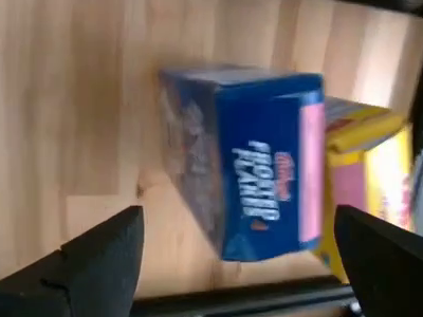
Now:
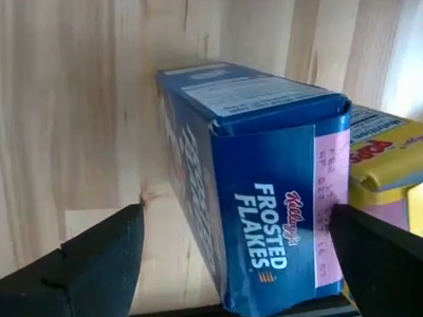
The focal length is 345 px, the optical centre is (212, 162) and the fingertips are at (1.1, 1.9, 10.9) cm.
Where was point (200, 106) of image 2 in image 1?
[204, 81]
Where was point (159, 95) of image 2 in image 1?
[160, 89]
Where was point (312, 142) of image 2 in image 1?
[296, 111]
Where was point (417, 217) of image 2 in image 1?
[371, 176]
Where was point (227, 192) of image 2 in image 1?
[227, 147]
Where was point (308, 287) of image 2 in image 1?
[294, 240]
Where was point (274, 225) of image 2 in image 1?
[268, 180]
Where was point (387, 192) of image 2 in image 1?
[348, 154]
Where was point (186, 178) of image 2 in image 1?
[185, 152]
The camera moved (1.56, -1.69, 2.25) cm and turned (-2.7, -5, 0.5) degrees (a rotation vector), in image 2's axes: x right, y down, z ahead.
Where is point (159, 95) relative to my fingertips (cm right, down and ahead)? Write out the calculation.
In image 1: (160, 89)
Lens distortion: small
With the camera's turn undone = (160, 89) rotated by (2.7, 5, -0.5) degrees = (189, 73)
Disparity in x = 189 − 159 = 30 px
Pixels from centre = 189 − 212 = -23 px
Depth = (focal length × move right − pixels from centre × move ahead) ÷ disparity = (345 × 1.56 − (-23) × 2.25) ÷ 30 = (538.2 − (-51.75)) ÷ 30 = 589.95 ÷ 30 = 19.7 cm
Right of the camera = (x − centre x) × depth ÷ focal length = (159 − 212) × 19.7 ÷ 345 = -3.0 cm
Down from the camera = (y − centre y) × depth ÷ focal length = (95 − 162) × 19.7 ÷ 345 = -3.8 cm
Offset = (right, down, depth) − fingertips = (-3.0, -3.8, 19.7) − (1.1, 1.9, 10.9) = (-4.1, -5.7, 8.8) cm
Is that point where the fingertips would close? no
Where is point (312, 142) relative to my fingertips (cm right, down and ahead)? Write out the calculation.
In image 1: (296, 111)
Lens distortion: small
With the camera's turn undone = (296, 111) rotated by (2.7, 5, -0.5) degrees = (329, 92)
Disparity in y = 92 − 142 = -50 px
Pixels from centre = 92 − 162 = -70 px
Depth = (focal length × move down − pixels from centre × move ahead) ÷ disparity = (345 × (-1.69) − (-70) × 2.25) ÷ (-50) = (-583.05 − (-157.5)) ÷ (-50) = -425.55 ÷ (-50) = 8.5 cm
Right of the camera = (x − centre x) × depth ÷ focal length = (312 − 212) × 8.5 ÷ 345 = 2.5 cm
Down from the camera = (y − centre y) × depth ÷ focal length = (142 − 162) × 8.5 ÷ 345 = -0.5 cm
Offset = (right, down, depth) − fingertips = (2.5, -0.5, 8.5) − (1.1, 1.9, 10.9) = (1.4, -2.4, -2.4) cm
Is that point where the fingertips would close? no
